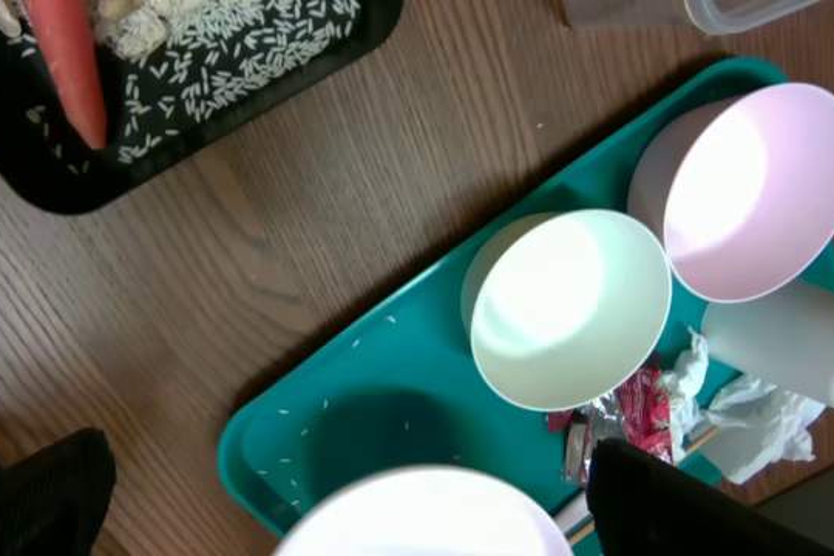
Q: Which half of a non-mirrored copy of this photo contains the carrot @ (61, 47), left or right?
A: Left
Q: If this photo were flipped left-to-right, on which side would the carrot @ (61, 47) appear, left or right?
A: Right
